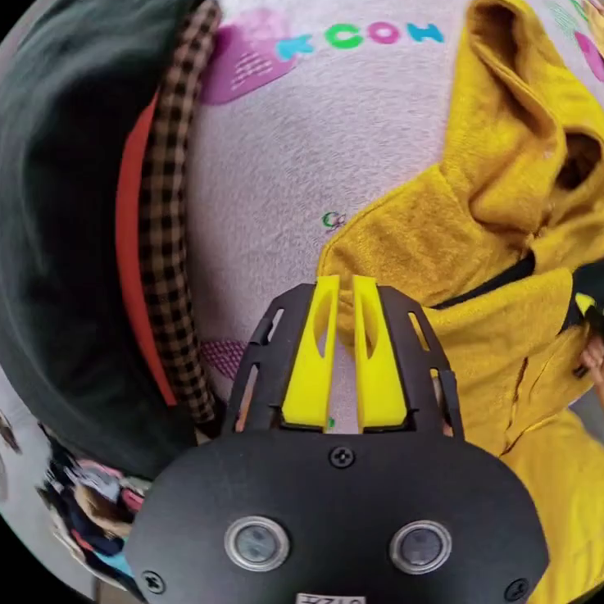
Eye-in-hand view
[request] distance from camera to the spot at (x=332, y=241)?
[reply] About 24.5 cm.
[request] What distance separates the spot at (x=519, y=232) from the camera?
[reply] About 19.4 cm.
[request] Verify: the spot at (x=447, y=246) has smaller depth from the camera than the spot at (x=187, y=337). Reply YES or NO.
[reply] YES.
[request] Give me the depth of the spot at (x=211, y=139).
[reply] About 22.4 cm.
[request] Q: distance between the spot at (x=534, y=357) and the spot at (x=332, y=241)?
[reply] About 44.2 cm.
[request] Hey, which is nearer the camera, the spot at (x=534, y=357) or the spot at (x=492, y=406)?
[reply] The spot at (x=534, y=357).
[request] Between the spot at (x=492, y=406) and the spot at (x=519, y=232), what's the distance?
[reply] About 36.5 cm.
